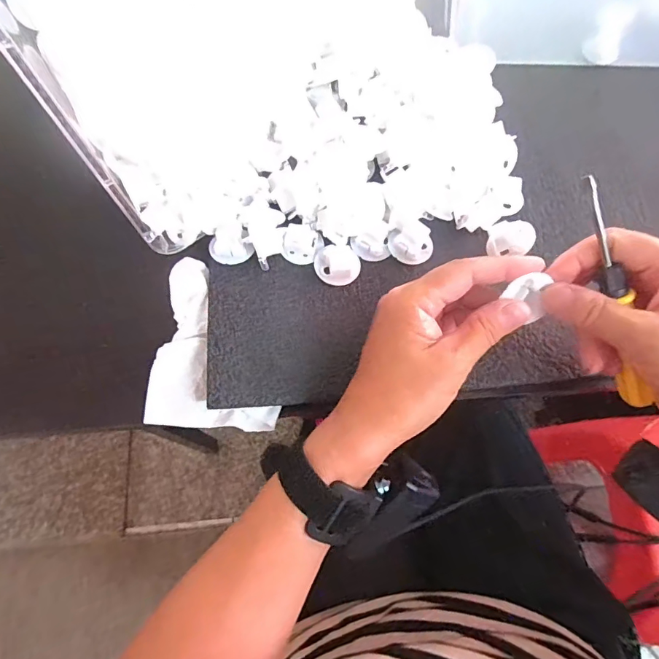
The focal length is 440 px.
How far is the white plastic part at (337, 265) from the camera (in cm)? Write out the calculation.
Opposite edges: (313, 265), (361, 265)
Real size ~ 3.4 cm
Apparent size = 361 - 313 = 48 px
Depth = focal length * real size / apparent size = 440 * 3.4 / 48 = 31.2 cm
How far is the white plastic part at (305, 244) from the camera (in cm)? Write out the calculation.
Opposite edges: (281, 244), (323, 244)
Real size ~ 3.0 cm
Apparent size = 323 - 281 = 42 px
Depth = focal length * real size / apparent size = 440 * 3.0 / 42 = 31.4 cm
